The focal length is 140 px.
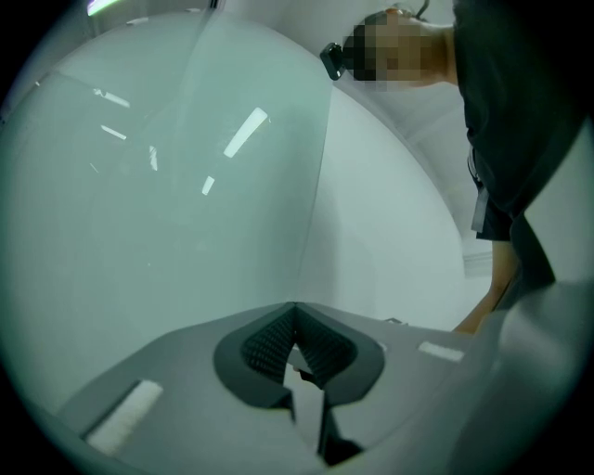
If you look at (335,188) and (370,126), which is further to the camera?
(370,126)

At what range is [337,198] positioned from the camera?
1.258ft

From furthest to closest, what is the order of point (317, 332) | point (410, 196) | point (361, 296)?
point (410, 196), point (361, 296), point (317, 332)

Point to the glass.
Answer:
(139, 232)

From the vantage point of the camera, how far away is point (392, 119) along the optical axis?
0.741 meters

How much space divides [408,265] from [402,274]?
2.24 inches

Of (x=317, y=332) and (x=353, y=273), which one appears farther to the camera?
(x=353, y=273)

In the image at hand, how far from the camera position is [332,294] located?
32.2cm

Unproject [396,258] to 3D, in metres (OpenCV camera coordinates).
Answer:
(0.337, 0.077, 0.407)

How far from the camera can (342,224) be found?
37.0cm

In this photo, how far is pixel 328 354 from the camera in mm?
67

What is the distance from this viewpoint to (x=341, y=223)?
37.0 centimetres

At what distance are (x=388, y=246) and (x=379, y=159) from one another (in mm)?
383

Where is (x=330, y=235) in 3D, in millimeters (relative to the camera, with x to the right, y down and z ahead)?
(90, -1, 354)

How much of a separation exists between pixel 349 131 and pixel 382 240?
0.465 meters

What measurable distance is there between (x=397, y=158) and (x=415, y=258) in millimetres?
524

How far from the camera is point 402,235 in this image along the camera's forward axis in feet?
1.456

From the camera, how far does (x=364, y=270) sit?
1.171 ft
